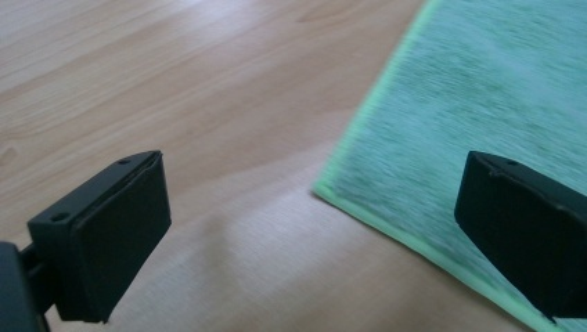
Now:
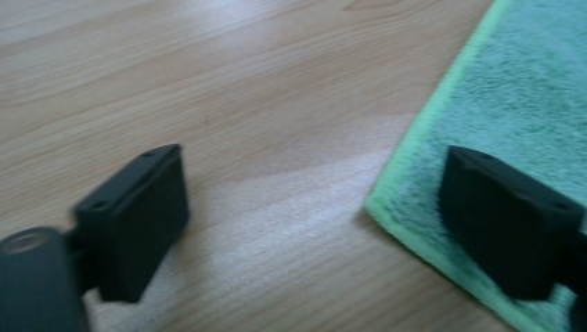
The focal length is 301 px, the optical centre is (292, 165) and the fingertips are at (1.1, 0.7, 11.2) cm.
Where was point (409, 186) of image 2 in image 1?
[352, 167]
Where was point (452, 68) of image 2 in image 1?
[387, 64]
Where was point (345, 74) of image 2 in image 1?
[301, 79]
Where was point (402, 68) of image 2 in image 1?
[349, 69]
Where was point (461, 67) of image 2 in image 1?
[395, 62]
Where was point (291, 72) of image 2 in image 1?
[256, 83]
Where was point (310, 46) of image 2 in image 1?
[271, 58]
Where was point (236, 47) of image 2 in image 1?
[209, 66]
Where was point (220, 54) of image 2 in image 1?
[197, 74]
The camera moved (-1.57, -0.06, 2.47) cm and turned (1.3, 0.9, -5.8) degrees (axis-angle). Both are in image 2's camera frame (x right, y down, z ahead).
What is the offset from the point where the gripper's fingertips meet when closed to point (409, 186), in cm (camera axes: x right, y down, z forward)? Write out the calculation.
Match in image 1: (352, 167)
Lens distortion: small
Without the rotation = (352, 167) rotated by (-1.3, -0.9, 5.8) degrees = (346, 180)
Parallax in x = 346 − 409 = -63 px
Pixels from centre = 346 − 292 = 54 px
Depth = (focal length × move right − pixels from centre × move ahead) / parallax = (301 × (-1.57) − 54 × 2.47) / (-63) = (-472.57 − 133.38) / (-63) = -605.95 / (-63) = 9.6 cm
Right of the camera = (x − centre x) × depth / focal length = (409 − 292) × 9.6 / 301 = 3.7 cm
Down from the camera = (y − centre y) × depth / focal length = (186 − 165) × 9.6 / 301 = 0.7 cm
Offset = (right, down, depth) − fingertips = (3.7, 0.7, 9.6) − (1.1, 0.7, 11.2) = (2.6, 0.0, -1.6) cm
Between the fingers? maybe
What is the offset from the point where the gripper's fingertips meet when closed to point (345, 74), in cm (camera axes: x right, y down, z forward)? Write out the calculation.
Match in image 1: (301, 79)
Lens distortion: small
Without the rotation = (301, 79) rotated by (-1.3, -0.9, 5.8) degrees = (304, 87)
Parallax in x = 304 − 345 = -41 px
Pixels from centre = 304 − 292 = 12 px
Depth = (focal length × move right − pixels from centre × move ahead) / parallax = (301 × (-1.57) − 12 × 2.47) / (-41) = (-472.57 − 29.64) / (-41) = -502.21 / (-41) = 12.2 cm
Right of the camera = (x − centre x) × depth / focal length = (345 − 292) × 12.2 / 301 = 2.1 cm
Down from the camera = (y − centre y) × depth / focal length = (74 − 165) × 12.2 / 301 = -3.7 cm
Offset = (right, down, depth) − fingertips = (2.1, -3.7, 12.2) − (1.1, 0.7, 11.2) = (1.0, -4.4, 1.0) cm
Between the fingers? no
